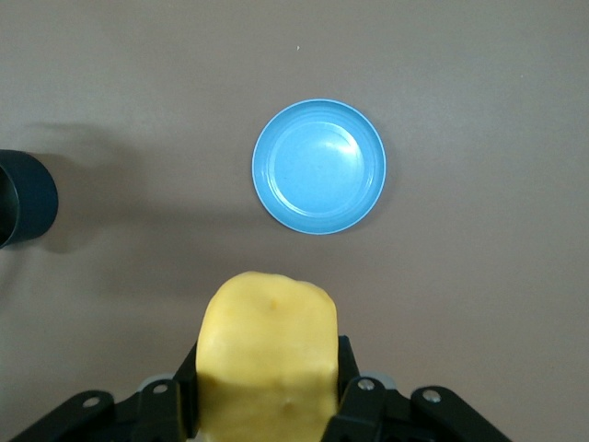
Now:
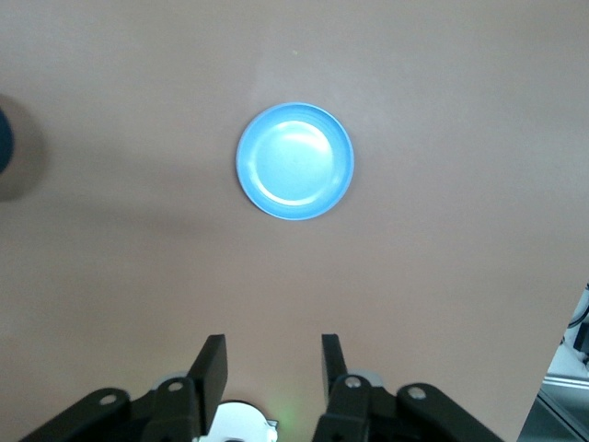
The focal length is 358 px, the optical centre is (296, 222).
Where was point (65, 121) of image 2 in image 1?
[95, 166]
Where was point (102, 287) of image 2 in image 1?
[145, 326]
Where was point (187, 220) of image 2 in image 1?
[215, 248]
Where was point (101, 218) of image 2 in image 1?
[136, 256]
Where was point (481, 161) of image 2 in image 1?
[566, 124]
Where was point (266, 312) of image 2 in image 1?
hidden
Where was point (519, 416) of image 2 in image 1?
out of view
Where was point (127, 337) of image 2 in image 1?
hidden
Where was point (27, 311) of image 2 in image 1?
[85, 354]
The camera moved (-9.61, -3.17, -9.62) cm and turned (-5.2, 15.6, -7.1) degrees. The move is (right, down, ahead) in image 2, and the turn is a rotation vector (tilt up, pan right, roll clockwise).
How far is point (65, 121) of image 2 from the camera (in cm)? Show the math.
Match in image 1: (95, 166)
Lens distortion: small
Without the rotation = (95, 166) rotated by (5.2, -15.6, 7.1) degrees = (-55, 77)
Shift in x = -55 - 65 = -120 px
Pixels from centre = -55 - 296 = -351 px
Depth = (focal length * move right - pixels from centre * move ahead) / shift = (358 * (-9.61) - (-351) * (-9.62)) / (-120) = (-3440.38 - 3376.62) / (-120) = -6817 / (-120) = 56.8 cm
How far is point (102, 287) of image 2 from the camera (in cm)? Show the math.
Match in image 1: (145, 326)
Lens distortion: small
Without the rotation = (145, 326) rotated by (5.2, -15.6, 7.1) degrees = (4, 278)
Shift in x = 4 - 102 = -98 px
Pixels from centre = 4 - 296 = -292 px
Depth = (focal length * move right - pixels from centre * move ahead) / shift = (358 * (-9.61) - (-292) * (-9.62)) / (-98) = (-3440.38 - 2809.04) / (-98) = -6249.42 / (-98) = 63.8 cm
